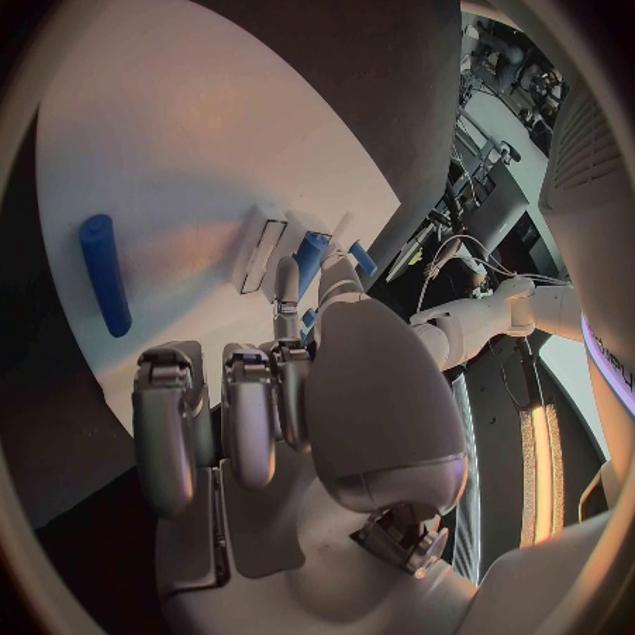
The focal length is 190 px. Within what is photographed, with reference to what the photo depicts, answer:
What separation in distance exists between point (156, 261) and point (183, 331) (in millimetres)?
66

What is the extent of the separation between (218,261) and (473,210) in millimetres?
1546

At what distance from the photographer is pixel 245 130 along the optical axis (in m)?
0.070

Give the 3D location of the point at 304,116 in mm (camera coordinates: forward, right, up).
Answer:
(84, -7, 91)

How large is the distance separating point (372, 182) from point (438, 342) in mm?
266

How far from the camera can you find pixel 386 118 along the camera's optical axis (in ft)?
0.413

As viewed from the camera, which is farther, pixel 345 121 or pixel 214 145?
pixel 345 121

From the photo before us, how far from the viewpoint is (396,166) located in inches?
7.85

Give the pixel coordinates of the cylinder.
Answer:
[106,273]

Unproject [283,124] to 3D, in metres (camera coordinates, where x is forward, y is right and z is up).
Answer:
(0.081, -0.018, 0.083)

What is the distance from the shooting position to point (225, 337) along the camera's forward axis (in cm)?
18.8

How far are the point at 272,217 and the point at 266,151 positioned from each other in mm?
33

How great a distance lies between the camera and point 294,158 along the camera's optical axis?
102mm

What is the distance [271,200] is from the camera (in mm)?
113

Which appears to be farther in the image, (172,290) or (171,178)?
(172,290)

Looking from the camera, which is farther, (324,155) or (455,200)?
(455,200)

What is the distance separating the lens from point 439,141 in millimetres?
221

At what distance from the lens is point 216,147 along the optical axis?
0.066 metres
